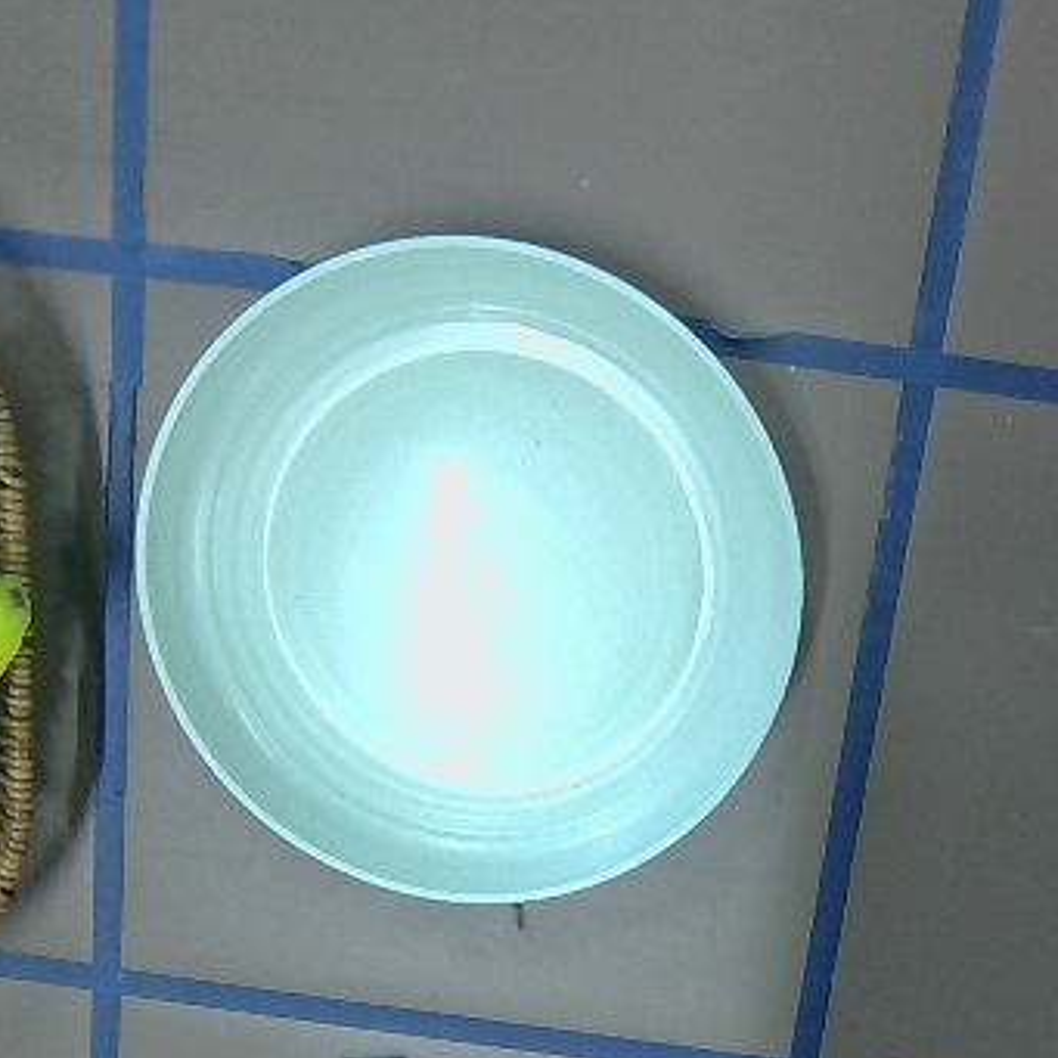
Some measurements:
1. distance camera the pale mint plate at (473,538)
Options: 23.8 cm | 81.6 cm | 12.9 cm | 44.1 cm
44.1 cm
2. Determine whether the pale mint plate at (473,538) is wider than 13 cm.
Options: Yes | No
Yes
